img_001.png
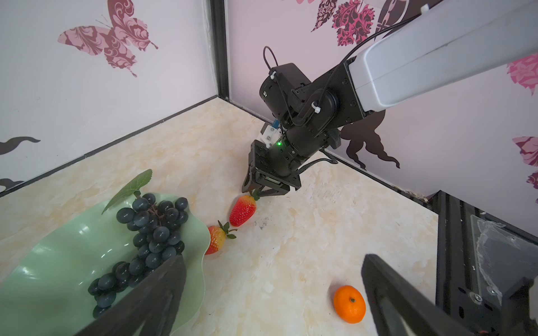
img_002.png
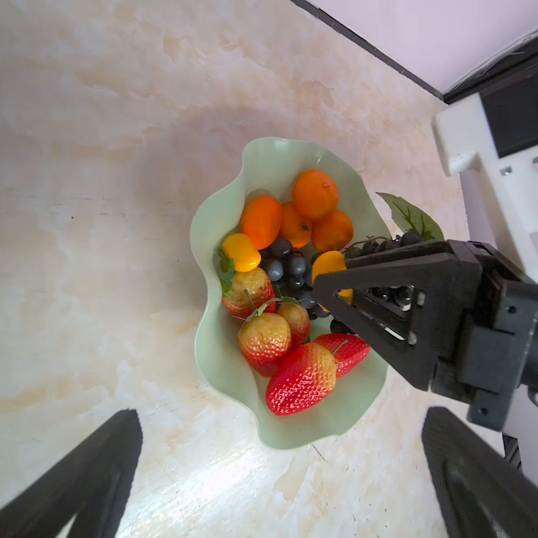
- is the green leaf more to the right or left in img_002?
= right
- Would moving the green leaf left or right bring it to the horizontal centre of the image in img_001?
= right
